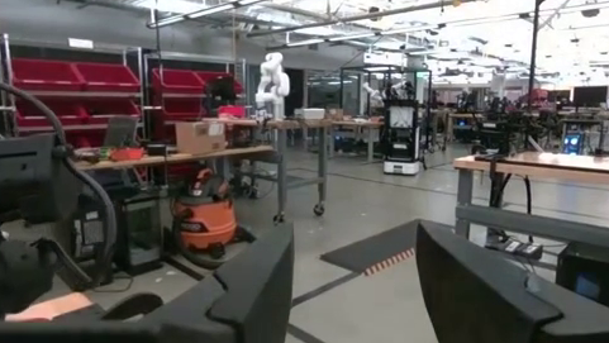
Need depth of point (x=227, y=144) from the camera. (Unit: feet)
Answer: Around 10.8 ft.
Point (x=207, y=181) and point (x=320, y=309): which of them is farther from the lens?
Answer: Point (x=207, y=181), by depth.
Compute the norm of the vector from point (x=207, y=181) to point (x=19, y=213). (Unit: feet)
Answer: 9.1 ft
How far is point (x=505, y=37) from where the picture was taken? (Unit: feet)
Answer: About 17.4 ft.
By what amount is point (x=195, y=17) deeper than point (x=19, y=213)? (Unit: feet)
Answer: 15.4 ft more distance.
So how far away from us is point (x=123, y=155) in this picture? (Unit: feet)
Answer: Its depth is about 8.9 ft.
